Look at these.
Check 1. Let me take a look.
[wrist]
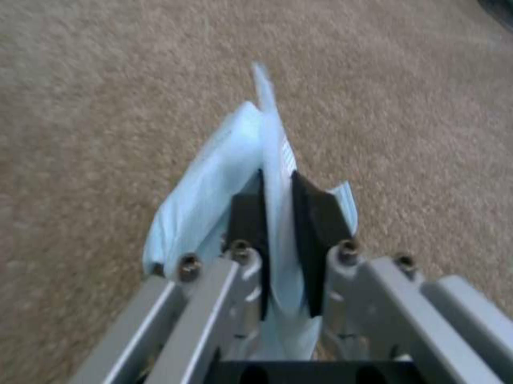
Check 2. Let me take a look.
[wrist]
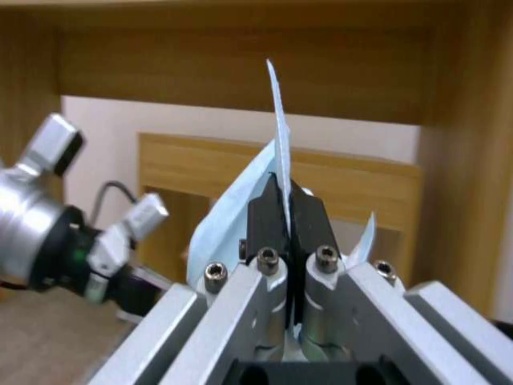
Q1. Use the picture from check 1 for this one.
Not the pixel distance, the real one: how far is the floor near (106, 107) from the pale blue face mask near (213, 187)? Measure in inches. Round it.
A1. 3 inches

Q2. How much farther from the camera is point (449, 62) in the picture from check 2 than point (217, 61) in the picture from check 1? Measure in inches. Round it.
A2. 14 inches

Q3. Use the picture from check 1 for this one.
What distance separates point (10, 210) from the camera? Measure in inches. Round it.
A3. 5 inches

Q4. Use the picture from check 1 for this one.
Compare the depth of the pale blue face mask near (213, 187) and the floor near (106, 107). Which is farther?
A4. the floor

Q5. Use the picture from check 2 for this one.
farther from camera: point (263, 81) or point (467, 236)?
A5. point (263, 81)

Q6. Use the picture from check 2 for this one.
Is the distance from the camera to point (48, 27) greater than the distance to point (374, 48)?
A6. yes

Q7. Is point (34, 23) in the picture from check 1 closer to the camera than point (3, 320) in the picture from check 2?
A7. yes

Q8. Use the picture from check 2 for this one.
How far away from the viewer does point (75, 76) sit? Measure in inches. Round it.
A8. 37 inches

